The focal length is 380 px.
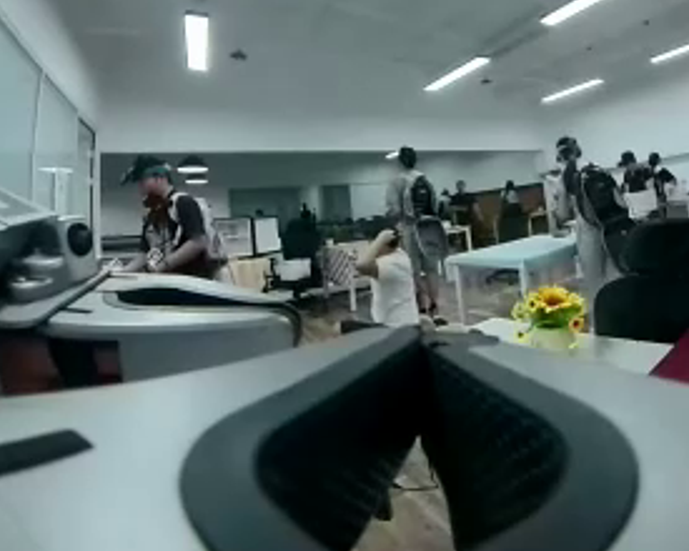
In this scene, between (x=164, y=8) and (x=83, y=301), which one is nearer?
(x=83, y=301)

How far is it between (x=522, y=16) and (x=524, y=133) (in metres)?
2.04

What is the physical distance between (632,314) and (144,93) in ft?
16.94

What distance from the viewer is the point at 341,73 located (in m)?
4.66

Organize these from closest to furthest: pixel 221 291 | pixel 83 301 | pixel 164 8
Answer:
pixel 83 301
pixel 221 291
pixel 164 8

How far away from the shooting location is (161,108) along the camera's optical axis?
4264 millimetres

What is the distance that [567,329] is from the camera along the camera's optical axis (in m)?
0.82

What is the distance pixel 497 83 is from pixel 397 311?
4536mm

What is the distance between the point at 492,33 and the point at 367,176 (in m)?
2.70

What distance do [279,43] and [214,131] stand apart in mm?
1426

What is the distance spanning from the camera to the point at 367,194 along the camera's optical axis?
5.29 meters

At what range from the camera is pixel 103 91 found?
4016 millimetres

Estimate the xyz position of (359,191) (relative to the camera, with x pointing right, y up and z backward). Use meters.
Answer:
(0.194, 1.159, -5.273)

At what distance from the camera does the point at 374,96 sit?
4.86 meters

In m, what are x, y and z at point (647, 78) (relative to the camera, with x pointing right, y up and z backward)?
(4.698, 2.740, -4.087)

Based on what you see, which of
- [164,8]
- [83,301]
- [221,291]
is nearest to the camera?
[83,301]

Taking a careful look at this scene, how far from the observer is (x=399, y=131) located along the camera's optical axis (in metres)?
5.01

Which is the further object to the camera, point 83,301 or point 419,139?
point 419,139

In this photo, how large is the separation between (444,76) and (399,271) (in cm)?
326.1

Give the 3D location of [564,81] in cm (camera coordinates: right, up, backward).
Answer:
(352.7, 293.9, -478.3)

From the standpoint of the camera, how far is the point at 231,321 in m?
0.17

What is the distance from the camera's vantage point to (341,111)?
15.773 ft
